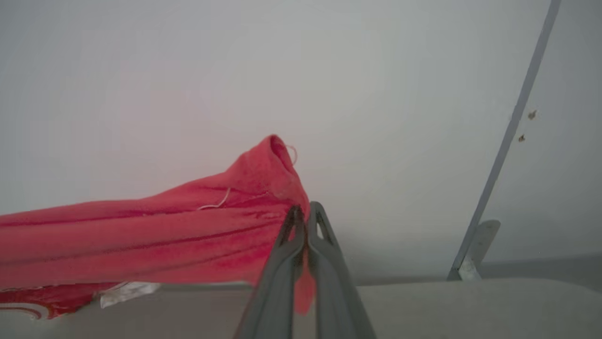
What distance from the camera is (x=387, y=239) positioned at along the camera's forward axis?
1.356ft

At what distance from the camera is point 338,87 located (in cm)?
26.9

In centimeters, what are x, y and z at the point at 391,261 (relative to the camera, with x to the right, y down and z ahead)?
(17.4, 18.1, 44.8)

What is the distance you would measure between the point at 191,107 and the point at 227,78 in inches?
2.30

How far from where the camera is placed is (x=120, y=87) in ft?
0.880

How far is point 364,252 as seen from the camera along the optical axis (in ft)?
1.417

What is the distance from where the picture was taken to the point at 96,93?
11.05 inches

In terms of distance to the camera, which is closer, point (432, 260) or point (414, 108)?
point (414, 108)

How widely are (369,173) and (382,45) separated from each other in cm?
16.5

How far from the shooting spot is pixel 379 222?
390 millimetres

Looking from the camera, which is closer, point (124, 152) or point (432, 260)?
point (124, 152)

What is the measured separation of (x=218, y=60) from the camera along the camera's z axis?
0.251 m

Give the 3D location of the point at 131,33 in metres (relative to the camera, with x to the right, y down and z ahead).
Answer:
(-0.209, -0.165, 0.277)

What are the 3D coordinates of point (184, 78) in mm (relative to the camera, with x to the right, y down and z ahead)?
(-132, -100, 260)

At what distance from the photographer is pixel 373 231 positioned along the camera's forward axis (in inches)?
15.84

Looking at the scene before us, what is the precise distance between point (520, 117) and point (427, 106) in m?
0.139

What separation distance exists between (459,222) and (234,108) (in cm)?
40.4

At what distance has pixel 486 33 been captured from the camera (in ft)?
0.801

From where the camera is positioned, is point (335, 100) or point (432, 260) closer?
point (335, 100)

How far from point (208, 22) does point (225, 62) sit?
0.046 m

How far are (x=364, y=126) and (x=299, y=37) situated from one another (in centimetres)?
13.0
